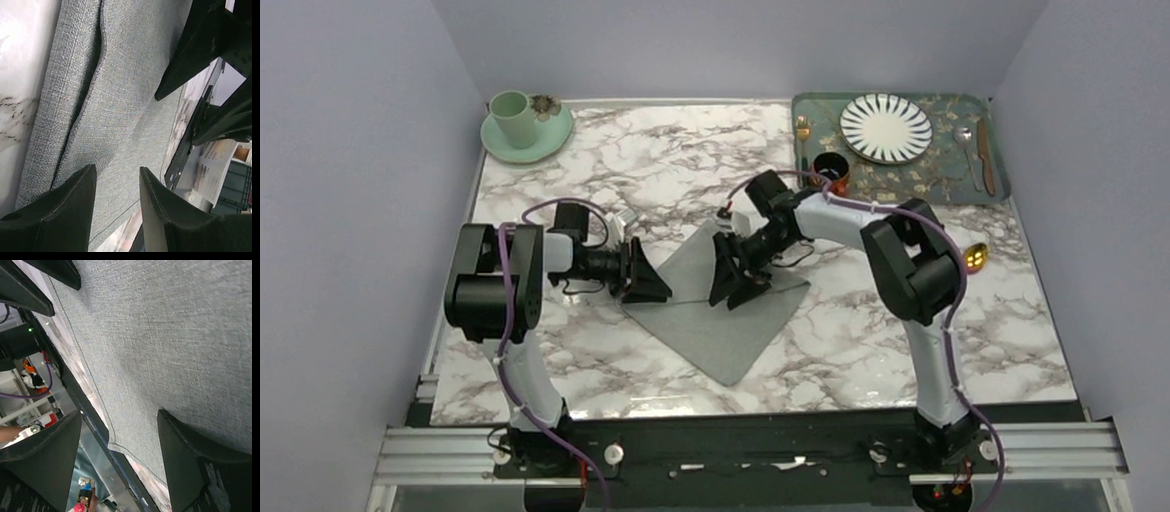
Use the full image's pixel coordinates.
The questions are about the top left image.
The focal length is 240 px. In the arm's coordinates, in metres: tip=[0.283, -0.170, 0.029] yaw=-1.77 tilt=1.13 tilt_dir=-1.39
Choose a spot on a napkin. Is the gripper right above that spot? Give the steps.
Napkin: pixel (128, 103)
Where the gripper would land: (90, 164)
Offset right in the picture ~ 0.047 m
Offset up in the picture ~ 0.027 m
Picture right, in the arm's axes = (cos(yaw), sin(yaw)) = (cos(-1.77), sin(-1.77)) = (-0.198, -0.980)
Picture up, in the arm's axes = (-sin(yaw), cos(yaw)) = (0.980, -0.198)
Move = offset right * picture right + offset up * picture up = 0.047 * (-0.198, -0.980) + 0.027 * (0.980, -0.198) = (0.017, -0.051) m
Goal = tip + move = (0.283, -0.170) + (0.017, -0.051) = (0.300, -0.221) m
Length of the move = sqrt(0.017**2 + (-0.051)**2) = 0.054 m
Lined up (within 0.02 m)? 0.054 >= 0.02, so no
